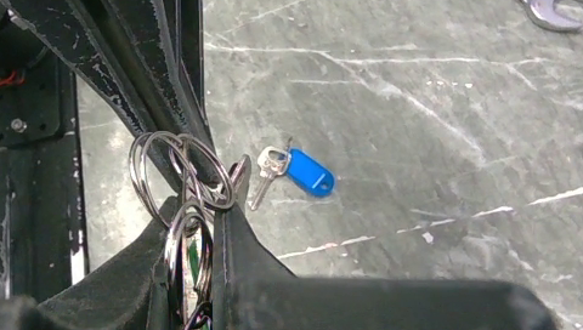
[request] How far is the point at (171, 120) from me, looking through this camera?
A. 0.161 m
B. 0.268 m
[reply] A. 0.161 m
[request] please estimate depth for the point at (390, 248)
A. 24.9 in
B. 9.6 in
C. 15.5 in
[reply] C. 15.5 in
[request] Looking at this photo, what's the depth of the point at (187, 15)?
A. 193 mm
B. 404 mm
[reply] A. 193 mm
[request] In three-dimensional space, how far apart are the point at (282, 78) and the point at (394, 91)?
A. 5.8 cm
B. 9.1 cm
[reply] B. 9.1 cm
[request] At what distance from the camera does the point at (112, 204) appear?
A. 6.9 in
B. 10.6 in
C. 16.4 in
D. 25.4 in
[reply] C. 16.4 in
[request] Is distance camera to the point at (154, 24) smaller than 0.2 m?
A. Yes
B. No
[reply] A. Yes
